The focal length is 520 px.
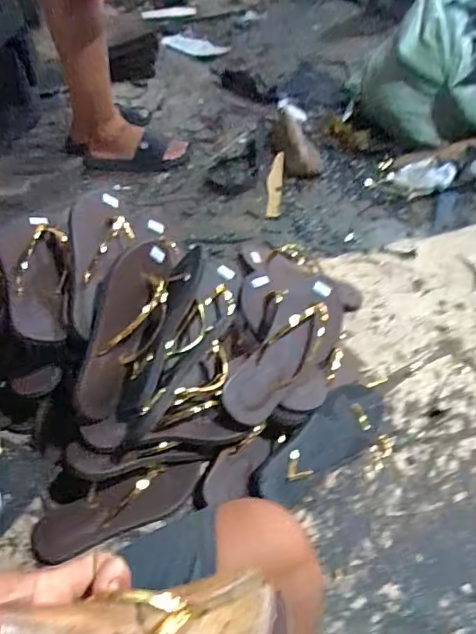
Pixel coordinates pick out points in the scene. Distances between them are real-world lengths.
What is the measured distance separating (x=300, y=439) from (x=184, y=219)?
2.132 ft

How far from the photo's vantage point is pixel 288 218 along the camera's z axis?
1156 mm

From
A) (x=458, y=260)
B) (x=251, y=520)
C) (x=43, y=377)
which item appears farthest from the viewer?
(x=458, y=260)

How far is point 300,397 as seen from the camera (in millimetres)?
702

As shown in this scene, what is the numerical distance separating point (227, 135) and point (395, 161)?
434mm

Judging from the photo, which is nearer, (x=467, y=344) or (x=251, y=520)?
(x=251, y=520)

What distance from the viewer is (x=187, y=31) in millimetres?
2301

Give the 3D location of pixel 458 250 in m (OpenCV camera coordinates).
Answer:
(0.426, -0.116, 1.057)

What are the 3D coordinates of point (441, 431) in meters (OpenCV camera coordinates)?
(0.298, 0.176, 0.767)

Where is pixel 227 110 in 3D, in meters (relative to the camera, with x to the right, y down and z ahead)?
(-0.035, -0.573, 1.590)

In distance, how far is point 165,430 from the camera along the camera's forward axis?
2.142 feet

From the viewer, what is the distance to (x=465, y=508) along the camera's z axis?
677 mm

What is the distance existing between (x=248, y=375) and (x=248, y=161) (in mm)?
777

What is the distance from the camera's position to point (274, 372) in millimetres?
685

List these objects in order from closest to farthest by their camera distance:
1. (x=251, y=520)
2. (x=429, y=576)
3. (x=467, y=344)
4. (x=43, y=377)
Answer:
(x=251, y=520) < (x=429, y=576) < (x=43, y=377) < (x=467, y=344)

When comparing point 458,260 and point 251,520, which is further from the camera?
point 458,260

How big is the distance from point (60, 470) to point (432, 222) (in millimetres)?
910

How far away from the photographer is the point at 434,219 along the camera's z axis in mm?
1154

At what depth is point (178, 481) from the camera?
67.5cm

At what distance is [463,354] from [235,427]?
429mm

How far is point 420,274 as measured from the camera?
1.008m

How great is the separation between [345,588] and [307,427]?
0.202 m

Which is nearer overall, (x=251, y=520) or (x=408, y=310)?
(x=251, y=520)
